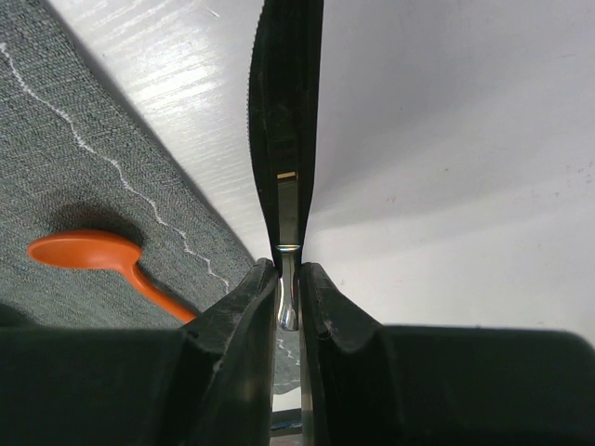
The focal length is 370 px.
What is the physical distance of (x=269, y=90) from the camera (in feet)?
0.265

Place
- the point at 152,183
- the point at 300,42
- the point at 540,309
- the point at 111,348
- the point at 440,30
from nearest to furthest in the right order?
1. the point at 111,348
2. the point at 300,42
3. the point at 440,30
4. the point at 152,183
5. the point at 540,309

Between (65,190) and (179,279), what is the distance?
2.90 inches

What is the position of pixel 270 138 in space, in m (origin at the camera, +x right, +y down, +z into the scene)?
(-0.006, -0.020, 0.091)

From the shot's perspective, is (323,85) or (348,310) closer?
(348,310)

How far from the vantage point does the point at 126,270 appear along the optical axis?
175mm

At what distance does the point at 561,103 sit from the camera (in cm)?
12.3

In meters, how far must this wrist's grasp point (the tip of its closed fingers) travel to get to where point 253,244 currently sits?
0.032

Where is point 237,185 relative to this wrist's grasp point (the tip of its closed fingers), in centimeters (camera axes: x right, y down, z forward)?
(-2.0, -3.3, -0.5)

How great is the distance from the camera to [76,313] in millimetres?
220

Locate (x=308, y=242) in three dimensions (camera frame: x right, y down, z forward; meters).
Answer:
(0.006, 0.010, 0.175)

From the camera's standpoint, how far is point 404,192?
15.3 centimetres

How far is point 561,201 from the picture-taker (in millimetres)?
162

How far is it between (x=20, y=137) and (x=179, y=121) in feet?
0.176

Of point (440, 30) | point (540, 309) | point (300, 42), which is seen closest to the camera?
point (300, 42)

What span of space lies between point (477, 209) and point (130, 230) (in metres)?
0.155

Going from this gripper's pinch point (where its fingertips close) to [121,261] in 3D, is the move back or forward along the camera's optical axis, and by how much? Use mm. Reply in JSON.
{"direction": "forward", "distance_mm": 19}

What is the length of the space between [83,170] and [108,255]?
1.68 inches

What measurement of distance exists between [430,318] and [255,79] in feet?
0.730

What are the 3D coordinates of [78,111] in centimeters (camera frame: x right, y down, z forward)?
(-6.8, -3.4, 11.3)

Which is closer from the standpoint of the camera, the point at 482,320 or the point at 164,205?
the point at 164,205

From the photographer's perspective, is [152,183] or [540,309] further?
[540,309]

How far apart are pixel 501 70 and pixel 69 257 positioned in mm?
177

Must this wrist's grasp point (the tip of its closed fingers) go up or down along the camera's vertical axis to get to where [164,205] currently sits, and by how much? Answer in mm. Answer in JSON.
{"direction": "up", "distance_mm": 25}

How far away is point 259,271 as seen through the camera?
0.122 metres

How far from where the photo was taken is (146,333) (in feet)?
0.107

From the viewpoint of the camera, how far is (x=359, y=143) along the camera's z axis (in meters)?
0.132
